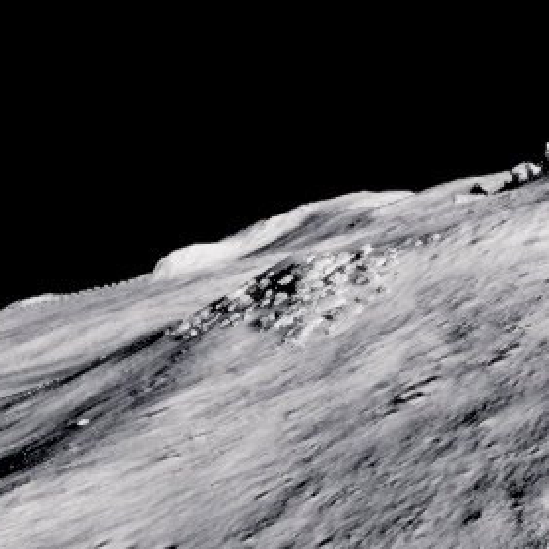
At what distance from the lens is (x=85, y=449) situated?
23581 mm

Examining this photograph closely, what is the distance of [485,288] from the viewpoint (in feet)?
88.2

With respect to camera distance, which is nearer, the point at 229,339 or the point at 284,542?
the point at 284,542

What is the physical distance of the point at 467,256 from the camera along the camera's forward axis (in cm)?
3096

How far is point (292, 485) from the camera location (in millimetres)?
16196

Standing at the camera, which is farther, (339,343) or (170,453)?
(339,343)

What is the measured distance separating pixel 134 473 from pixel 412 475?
32.0 feet

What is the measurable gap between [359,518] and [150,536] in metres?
5.78

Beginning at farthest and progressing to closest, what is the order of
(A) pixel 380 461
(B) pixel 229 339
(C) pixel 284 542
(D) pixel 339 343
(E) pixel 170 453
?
1. (B) pixel 229 339
2. (D) pixel 339 343
3. (E) pixel 170 453
4. (A) pixel 380 461
5. (C) pixel 284 542

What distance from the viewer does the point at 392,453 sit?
16.2 m

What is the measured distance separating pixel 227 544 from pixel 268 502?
1768mm

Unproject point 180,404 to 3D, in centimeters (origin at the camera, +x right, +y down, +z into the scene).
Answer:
(-392, 557, 2579)

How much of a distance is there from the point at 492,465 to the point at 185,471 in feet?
31.6

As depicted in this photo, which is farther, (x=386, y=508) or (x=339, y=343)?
(x=339, y=343)

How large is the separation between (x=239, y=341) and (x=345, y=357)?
8.63m

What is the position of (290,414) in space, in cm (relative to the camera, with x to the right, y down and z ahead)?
(56, 493, 2116)

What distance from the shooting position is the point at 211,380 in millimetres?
27724

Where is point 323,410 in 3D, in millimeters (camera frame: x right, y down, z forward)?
(1662, 4655, 20559)

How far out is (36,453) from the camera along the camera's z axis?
26269mm

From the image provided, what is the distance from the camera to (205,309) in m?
42.6

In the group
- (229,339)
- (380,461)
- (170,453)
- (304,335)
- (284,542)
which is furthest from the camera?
(229,339)

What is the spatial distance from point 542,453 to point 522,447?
57cm

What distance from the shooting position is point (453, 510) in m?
12.9
